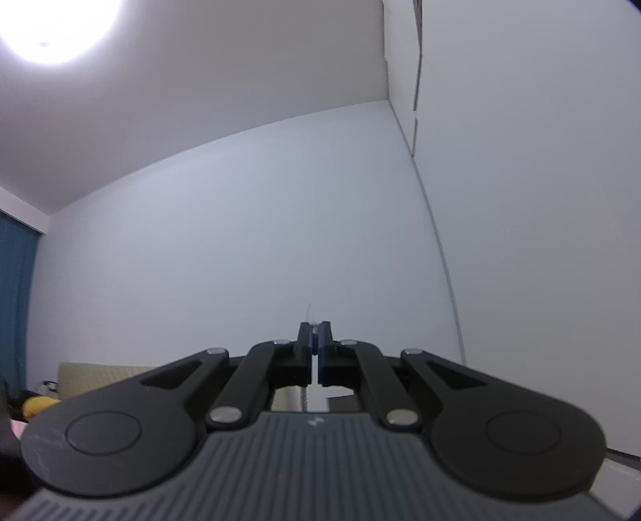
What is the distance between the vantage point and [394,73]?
1371 millimetres

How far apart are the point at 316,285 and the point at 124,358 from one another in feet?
4.237

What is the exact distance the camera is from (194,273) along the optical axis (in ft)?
5.313

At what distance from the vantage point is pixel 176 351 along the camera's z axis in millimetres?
1475

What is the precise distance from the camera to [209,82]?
1489mm

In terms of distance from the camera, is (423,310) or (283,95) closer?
(423,310)

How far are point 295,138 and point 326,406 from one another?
1.560 metres

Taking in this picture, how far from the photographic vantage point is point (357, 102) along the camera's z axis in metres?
1.765

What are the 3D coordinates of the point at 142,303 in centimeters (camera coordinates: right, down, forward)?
(-106.5, 28.3, 162.5)

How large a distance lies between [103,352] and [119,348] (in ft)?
0.598

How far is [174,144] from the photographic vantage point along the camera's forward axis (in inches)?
74.65

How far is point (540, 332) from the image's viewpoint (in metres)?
0.529

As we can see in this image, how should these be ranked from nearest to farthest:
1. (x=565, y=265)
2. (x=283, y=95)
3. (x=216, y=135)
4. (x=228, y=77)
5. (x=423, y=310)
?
(x=565, y=265)
(x=423, y=310)
(x=228, y=77)
(x=283, y=95)
(x=216, y=135)

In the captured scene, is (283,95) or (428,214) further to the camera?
(283,95)

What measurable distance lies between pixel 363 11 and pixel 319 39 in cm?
30.2

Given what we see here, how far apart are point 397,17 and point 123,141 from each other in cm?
193.7

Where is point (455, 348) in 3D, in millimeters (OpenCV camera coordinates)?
(658, 423, 1236)

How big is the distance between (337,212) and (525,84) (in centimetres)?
121.2

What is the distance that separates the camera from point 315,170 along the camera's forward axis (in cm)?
168.4

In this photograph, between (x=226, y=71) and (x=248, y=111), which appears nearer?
(x=226, y=71)

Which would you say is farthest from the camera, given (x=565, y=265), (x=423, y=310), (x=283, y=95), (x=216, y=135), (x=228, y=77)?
(x=216, y=135)

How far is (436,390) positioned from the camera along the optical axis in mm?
65

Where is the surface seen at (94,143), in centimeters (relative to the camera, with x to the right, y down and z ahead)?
(-165.3, -86.5, 168.0)
